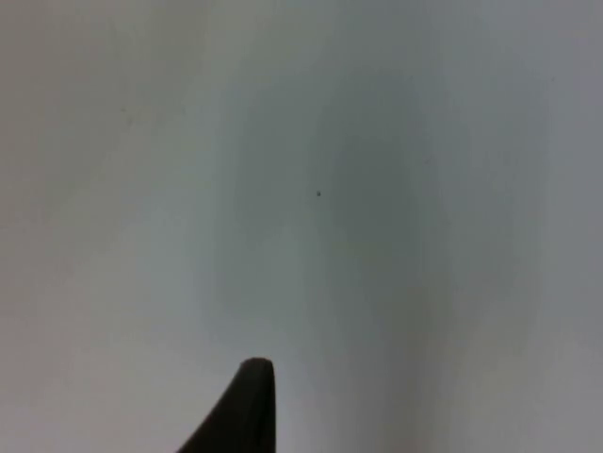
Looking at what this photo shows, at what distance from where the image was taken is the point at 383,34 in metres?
0.332

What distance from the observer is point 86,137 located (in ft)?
1.063

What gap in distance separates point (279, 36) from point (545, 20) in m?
0.154

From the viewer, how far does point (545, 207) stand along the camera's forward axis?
32.2 centimetres

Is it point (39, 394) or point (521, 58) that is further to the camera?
point (521, 58)

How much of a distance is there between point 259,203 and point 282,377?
0.317 ft

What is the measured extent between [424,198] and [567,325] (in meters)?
0.103

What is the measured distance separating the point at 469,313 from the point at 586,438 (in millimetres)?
89

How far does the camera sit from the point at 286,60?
330mm

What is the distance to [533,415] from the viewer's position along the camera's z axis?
31.1 centimetres

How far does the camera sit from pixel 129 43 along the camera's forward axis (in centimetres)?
33.0

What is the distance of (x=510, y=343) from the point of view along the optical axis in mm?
315

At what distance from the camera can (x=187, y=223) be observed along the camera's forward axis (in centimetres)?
32.0

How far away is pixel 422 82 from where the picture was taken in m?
0.329

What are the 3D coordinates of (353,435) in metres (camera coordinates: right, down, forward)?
(0.029, 0.103, 0.309)

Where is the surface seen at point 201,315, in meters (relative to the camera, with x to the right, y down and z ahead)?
(-0.054, 0.040, 0.314)

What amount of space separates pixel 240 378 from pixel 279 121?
0.782 ft

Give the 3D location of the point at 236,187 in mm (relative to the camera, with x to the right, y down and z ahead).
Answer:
(-36, -31, 322)
